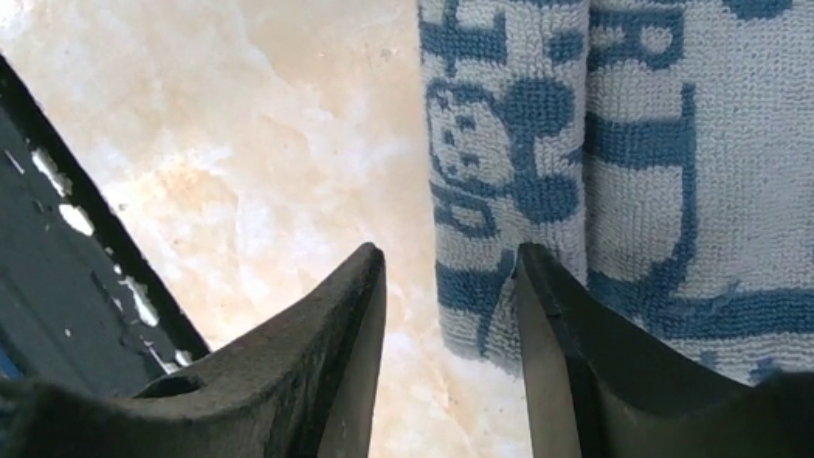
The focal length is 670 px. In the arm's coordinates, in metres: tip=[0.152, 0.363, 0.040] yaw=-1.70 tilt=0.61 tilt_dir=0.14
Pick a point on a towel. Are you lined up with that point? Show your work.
Towel: at (774, 72)
Going straight down, the gripper lands at: (455, 253)
Offset right in the picture ≈ 0.063 m
Offset up in the picture ≈ 0.042 m
Picture right, in the arm's axes = (cos(yaw), sin(yaw)) = (cos(-1.70), sin(-1.70)) = (-0.129, -0.992)
Picture up, in the arm's axes = (-sin(yaw), cos(yaw)) = (0.992, -0.129)
Move = offset right × picture right + offset up × picture up = 0.063 × (-0.129, -0.992) + 0.042 × (0.992, -0.129) = (0.034, -0.068) m
New position = tip + move = (0.152, 0.363) + (0.034, -0.068) = (0.186, 0.295) m
Length of the move = √(0.034² + (-0.068)²) = 0.076 m
Lined up (within 0.02 m)? 0.076 ≥ 0.02, so no
